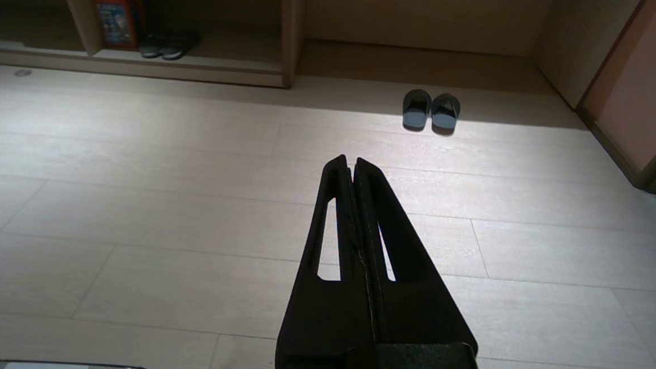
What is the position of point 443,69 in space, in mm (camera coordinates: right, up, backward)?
(545, 544, -1713)

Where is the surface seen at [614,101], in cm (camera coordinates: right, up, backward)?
(103.2, 30.0, -131.0)

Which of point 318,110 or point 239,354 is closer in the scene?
point 239,354

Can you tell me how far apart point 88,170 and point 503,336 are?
119.8cm

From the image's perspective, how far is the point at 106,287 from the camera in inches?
31.58

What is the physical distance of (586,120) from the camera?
1.431m

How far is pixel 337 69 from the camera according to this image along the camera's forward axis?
65.05 inches

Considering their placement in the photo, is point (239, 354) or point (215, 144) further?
point (215, 144)

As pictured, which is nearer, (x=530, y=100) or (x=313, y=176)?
(x=313, y=176)

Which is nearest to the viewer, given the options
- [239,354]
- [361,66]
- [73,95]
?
[239,354]

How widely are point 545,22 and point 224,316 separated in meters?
1.906

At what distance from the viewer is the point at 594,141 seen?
136.0 cm

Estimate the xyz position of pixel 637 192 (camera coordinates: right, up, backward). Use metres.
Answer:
(0.982, -0.027, -1.155)

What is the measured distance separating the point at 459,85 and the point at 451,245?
3.021 ft

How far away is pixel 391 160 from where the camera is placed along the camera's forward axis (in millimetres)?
1203

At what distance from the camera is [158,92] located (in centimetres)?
142.3

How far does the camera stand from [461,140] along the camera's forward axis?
1.314m

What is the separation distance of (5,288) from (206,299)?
1.447ft

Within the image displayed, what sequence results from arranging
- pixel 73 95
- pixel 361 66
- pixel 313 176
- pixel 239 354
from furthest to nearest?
1. pixel 361 66
2. pixel 73 95
3. pixel 313 176
4. pixel 239 354

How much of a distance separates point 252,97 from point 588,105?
1334 millimetres

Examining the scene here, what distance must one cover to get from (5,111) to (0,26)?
639mm

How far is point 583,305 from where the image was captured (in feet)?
2.813

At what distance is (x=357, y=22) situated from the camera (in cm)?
181.6
